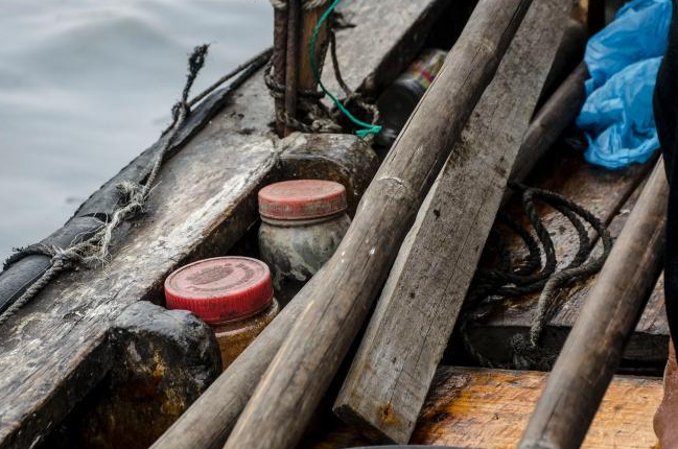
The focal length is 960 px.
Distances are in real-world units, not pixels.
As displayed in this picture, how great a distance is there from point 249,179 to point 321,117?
0.35m

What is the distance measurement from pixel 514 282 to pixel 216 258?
736mm

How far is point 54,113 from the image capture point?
20.8 feet

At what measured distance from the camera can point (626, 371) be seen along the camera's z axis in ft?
7.20

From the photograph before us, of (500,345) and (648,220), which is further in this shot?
(500,345)

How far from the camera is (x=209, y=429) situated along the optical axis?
1440mm

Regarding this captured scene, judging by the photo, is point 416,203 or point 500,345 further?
point 500,345

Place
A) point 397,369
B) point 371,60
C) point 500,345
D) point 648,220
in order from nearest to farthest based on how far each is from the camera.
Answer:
point 648,220, point 397,369, point 500,345, point 371,60

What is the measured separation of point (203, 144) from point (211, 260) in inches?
27.0

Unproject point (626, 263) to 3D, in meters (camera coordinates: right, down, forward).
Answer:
(0.43, 0.06, 1.42)

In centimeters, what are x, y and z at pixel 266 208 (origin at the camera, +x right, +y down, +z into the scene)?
(-18, -4, 237)

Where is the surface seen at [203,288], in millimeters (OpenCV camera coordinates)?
(-292, 138, 2072)

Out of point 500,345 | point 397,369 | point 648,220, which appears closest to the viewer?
point 648,220

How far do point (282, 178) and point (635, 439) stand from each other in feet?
3.92

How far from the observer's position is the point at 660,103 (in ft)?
4.89

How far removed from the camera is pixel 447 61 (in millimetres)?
1918

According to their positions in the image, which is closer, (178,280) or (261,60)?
(178,280)

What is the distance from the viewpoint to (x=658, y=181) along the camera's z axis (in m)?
1.56

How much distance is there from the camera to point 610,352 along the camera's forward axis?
1306 millimetres

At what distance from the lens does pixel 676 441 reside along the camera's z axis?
61.6 inches

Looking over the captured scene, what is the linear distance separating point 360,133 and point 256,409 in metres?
1.71

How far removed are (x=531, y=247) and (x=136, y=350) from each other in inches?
43.5

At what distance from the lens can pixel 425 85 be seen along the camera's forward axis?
3.12 m
